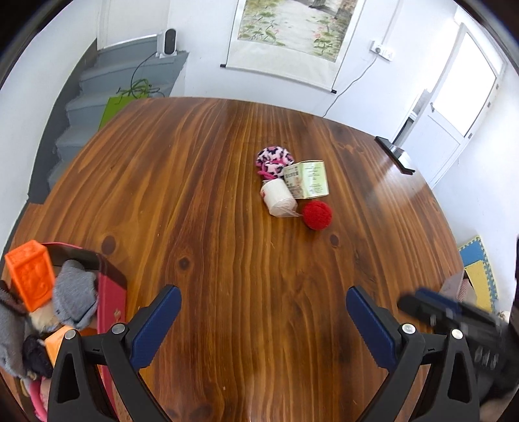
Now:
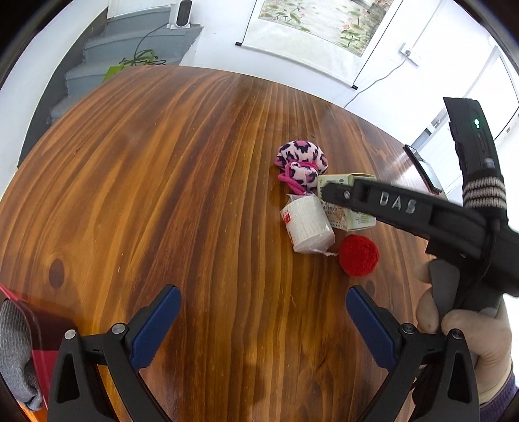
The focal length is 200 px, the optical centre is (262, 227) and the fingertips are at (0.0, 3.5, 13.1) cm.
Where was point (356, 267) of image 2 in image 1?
[316, 223]
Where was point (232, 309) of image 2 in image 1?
[233, 251]
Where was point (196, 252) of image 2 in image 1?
[208, 220]
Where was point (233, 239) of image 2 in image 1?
[230, 211]
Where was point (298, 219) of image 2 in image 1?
[270, 193]
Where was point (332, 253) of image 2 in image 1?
[297, 215]
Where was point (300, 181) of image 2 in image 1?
[272, 173]
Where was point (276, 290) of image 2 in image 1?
[261, 240]
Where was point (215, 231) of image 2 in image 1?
[219, 208]
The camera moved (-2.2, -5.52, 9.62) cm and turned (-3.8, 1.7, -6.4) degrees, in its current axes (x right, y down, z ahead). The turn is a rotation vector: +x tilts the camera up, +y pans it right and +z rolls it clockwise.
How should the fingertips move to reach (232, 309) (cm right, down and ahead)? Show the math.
Match in image 1: (233, 251)
Lens distortion: too large to triangulate
Depth by eye ~ 14.4 cm
Right of the camera ~ -2.3 cm
Down from the camera ~ 6.3 cm
Offset = (right, down, depth) - fingertips = (-2.3, 6.3, 14.4) - (0.0, 3.5, 13.1) = (-2.3, 2.8, 1.3) cm
Between the fingers? no
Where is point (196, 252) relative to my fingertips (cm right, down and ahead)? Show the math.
Match in image 1: (208, 220)
Lens distortion: small
Corrected for the turn = (208, 220) rotated by (3.8, -1.7, 6.4) degrees = (203, 200)
Shift in y = 200 - 252 = -52 px
Pixels from centre = 200 - 227 = -27 px
Depth = (focal length * move down - pixels from centre * move ahead) / shift = (200 * (-5.52) - (-27) * 9.62) / (-52) = (-1104 - (-259.74)) / (-52) = -844.26 / (-52) = 16.2 cm
Right of the camera ~ -5.6 cm
Down from the camera ~ 2.1 cm
Offset = (right, down, depth) - fingertips = (-5.6, 2.1, 16.2) - (0.0, 3.5, 13.1) = (-5.6, -1.4, 3.1) cm
Between the fingers? no
